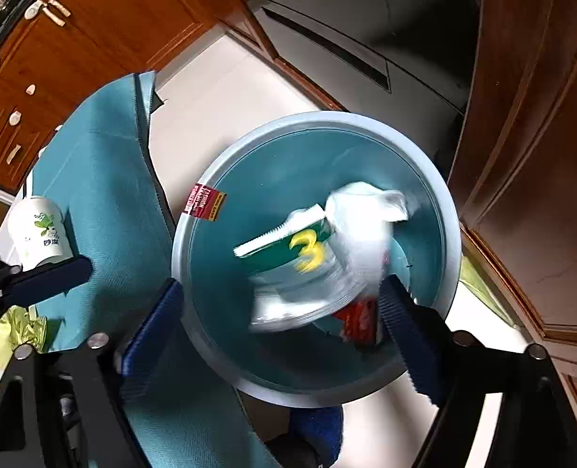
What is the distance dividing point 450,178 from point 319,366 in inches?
11.83

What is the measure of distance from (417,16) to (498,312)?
1.812 feet

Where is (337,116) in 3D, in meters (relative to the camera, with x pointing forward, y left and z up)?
(0.220, -0.040, 0.094)

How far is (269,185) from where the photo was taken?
30.9 cm

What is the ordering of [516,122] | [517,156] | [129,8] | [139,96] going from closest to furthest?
[516,122], [517,156], [139,96], [129,8]

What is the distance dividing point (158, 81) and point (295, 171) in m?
1.099

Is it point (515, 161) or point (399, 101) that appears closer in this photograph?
point (515, 161)

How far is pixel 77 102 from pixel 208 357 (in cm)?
121.6

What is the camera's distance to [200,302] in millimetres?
246

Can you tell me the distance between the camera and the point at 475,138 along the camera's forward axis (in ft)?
0.774

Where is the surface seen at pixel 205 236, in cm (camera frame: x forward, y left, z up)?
(27.2, 8.0, -0.3)

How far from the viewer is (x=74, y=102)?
0.862 meters

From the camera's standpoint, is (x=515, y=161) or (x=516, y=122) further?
(x=515, y=161)

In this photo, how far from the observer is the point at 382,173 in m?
0.249

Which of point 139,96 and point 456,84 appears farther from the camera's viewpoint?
point 139,96

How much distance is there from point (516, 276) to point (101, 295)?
0.528 meters

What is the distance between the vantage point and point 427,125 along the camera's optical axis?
320 mm

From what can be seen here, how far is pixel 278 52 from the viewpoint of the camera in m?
0.677

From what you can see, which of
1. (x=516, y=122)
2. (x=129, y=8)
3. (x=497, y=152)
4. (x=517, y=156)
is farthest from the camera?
(x=129, y=8)

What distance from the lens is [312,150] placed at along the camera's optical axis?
270 millimetres

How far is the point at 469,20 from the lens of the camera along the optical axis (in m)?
0.132

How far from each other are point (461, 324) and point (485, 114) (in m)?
0.466

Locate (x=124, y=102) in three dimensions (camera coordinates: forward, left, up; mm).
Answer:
(350, 246, 191)
